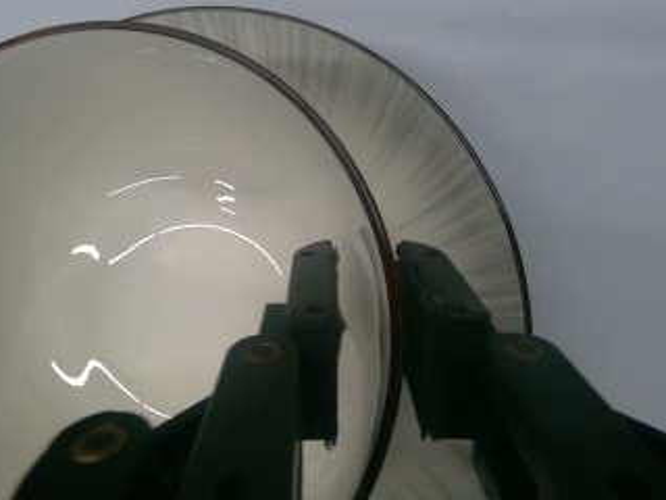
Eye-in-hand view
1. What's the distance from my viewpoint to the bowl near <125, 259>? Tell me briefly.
Approximately 14.7 cm.
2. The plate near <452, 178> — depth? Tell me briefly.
Maybe 11.8 cm.
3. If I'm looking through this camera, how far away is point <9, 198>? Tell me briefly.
It's about 12.0 cm away.
